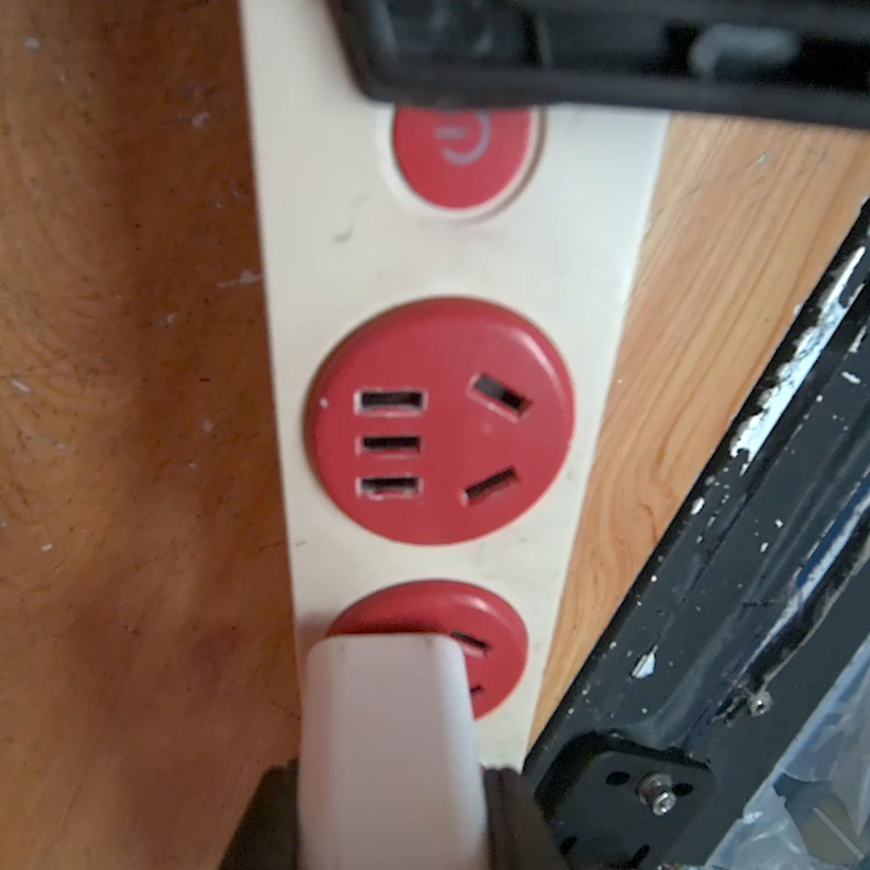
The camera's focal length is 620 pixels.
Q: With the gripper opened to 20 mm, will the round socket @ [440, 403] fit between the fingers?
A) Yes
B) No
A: B
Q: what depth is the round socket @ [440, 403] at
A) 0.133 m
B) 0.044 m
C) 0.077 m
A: C
